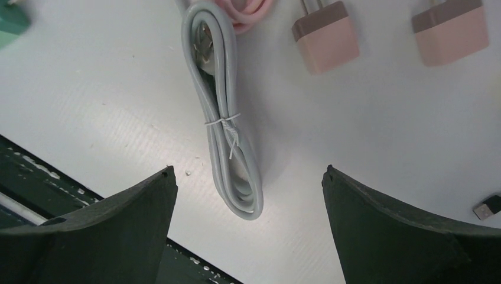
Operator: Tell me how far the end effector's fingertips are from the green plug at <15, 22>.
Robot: 23.9 cm
